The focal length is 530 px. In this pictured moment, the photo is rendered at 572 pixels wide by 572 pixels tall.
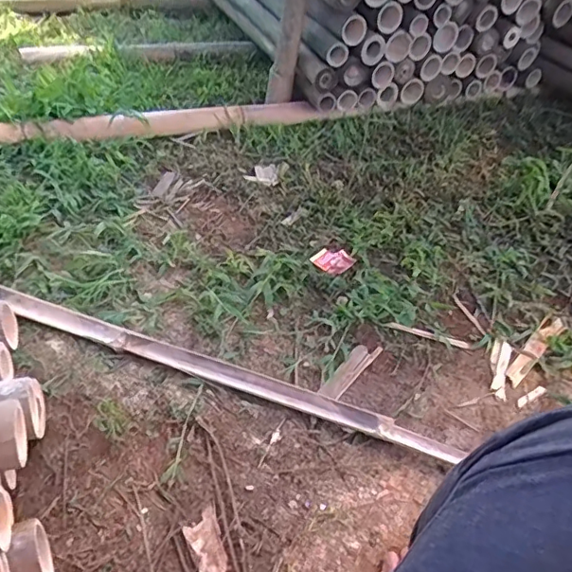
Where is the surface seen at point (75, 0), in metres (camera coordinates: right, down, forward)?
(-0.859, -1.164, 2.267)

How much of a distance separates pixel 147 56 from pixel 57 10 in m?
0.648

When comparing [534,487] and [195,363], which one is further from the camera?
[195,363]

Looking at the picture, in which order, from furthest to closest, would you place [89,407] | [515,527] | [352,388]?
[352,388], [89,407], [515,527]

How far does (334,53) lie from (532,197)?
66.6 cm

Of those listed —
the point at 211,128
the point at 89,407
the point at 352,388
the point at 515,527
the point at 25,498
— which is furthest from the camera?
the point at 211,128

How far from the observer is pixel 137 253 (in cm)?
110.9

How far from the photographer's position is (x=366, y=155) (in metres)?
1.528

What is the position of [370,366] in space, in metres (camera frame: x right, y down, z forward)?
(0.157, 0.150, 0.978)

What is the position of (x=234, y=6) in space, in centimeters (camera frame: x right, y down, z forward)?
(-20.4, -111.0, 218.5)

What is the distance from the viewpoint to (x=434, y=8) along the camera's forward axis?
1.521 meters

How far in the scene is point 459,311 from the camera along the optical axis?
1.130 meters

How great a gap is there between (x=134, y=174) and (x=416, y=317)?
748 mm

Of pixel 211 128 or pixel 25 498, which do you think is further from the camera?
pixel 211 128

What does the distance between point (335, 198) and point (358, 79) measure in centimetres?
45.6

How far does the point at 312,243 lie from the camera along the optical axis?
1.215 meters

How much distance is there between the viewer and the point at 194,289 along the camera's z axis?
1052mm

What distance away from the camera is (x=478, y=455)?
0.454m

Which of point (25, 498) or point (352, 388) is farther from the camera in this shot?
point (352, 388)

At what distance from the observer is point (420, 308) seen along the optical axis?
1.095 meters

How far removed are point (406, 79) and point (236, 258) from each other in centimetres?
89.4

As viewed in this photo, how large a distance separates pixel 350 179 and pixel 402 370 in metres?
0.613

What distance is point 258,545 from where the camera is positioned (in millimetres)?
715
